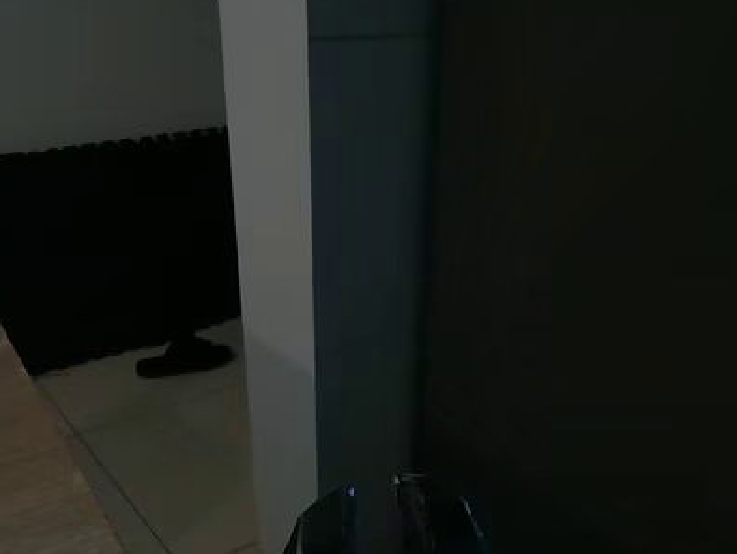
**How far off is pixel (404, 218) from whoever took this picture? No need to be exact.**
683 millimeters.

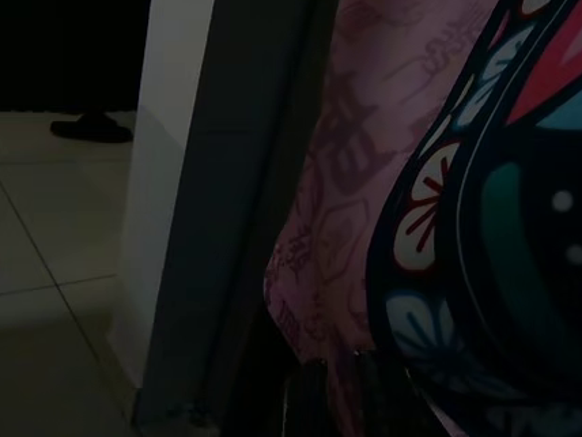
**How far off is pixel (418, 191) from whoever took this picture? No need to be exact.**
99 millimeters.

